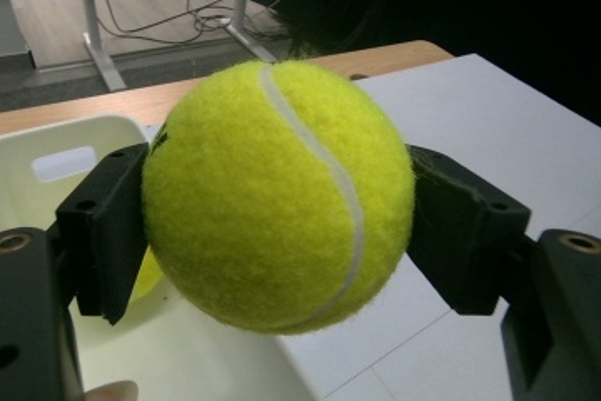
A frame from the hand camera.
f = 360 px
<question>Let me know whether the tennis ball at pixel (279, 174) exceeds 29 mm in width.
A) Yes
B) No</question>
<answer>A</answer>
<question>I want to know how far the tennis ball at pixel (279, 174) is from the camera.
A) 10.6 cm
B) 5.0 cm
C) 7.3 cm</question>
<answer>C</answer>
